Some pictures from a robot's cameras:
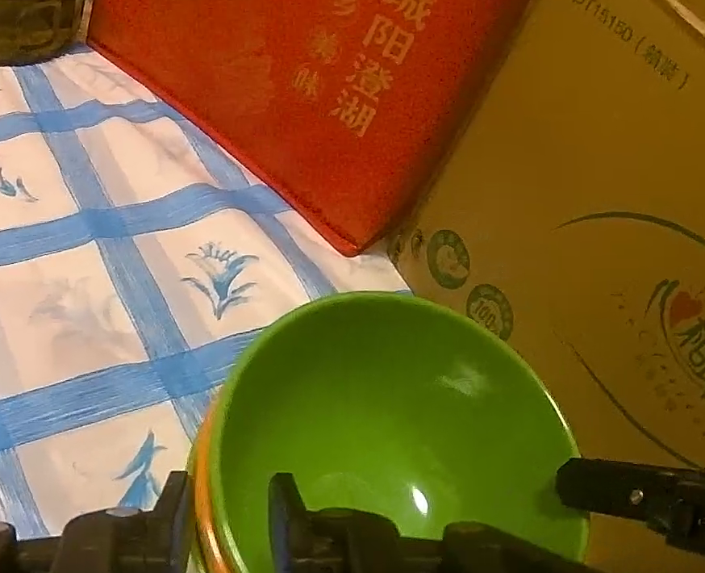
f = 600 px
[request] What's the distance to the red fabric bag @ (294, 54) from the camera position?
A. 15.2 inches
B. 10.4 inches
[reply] A.
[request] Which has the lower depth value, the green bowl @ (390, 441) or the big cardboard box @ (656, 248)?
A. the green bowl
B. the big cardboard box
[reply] A.
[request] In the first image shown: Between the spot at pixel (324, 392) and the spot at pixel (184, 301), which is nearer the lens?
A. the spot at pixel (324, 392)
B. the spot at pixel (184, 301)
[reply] A.
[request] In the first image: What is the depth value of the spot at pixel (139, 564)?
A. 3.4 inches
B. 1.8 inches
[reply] A.
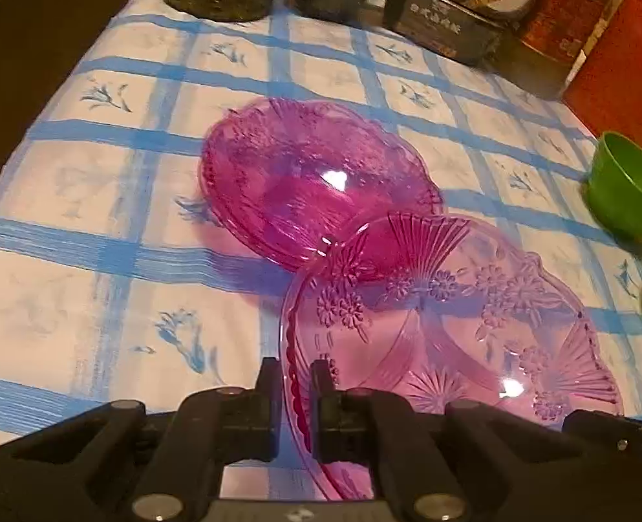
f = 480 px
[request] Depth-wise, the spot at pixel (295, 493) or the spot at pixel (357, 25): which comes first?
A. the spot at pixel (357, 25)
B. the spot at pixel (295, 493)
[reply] B.
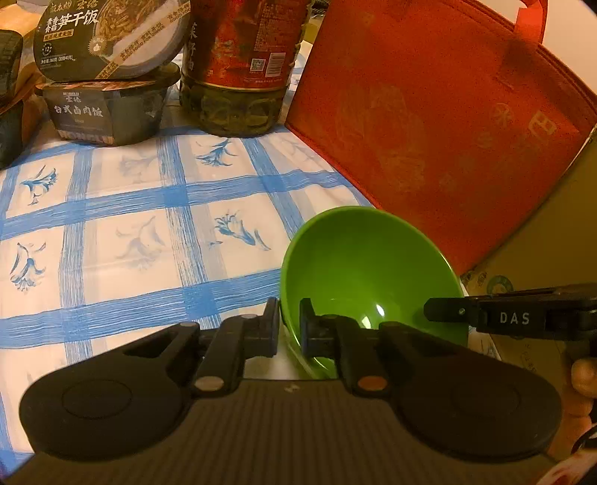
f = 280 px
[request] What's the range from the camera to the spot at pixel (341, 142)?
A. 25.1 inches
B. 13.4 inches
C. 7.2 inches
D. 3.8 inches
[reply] B.
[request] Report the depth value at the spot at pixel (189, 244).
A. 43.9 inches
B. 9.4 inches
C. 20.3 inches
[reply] B.
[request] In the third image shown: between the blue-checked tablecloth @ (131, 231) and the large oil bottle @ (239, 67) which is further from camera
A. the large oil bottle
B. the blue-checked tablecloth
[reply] A.
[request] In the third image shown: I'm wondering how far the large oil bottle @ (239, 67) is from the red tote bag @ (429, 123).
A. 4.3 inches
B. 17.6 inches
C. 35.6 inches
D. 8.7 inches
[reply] D.
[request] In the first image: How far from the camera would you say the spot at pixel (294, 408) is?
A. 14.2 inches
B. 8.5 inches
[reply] B.
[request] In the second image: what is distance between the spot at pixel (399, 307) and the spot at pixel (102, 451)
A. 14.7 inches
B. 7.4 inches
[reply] B.
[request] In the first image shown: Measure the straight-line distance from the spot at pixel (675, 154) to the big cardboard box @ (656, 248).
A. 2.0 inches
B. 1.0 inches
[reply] A.
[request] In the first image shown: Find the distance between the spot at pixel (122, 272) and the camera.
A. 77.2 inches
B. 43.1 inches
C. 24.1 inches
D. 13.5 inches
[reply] D.
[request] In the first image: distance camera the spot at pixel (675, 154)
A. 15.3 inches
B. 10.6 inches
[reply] B.
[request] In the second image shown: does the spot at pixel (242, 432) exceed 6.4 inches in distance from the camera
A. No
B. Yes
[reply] A.
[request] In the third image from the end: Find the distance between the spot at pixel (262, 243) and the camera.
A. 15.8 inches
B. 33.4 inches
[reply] A.
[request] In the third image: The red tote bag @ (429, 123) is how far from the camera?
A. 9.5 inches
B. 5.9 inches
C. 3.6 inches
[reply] A.
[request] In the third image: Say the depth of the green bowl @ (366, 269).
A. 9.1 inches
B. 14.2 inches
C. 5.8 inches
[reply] A.
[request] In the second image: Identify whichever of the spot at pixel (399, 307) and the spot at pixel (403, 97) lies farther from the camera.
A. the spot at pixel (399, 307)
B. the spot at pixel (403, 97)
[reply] B.
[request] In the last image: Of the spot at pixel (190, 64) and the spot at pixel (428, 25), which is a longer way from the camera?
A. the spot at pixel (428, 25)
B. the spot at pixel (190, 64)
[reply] B.
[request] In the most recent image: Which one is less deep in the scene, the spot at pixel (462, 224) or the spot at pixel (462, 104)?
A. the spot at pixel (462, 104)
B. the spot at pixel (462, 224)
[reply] A.
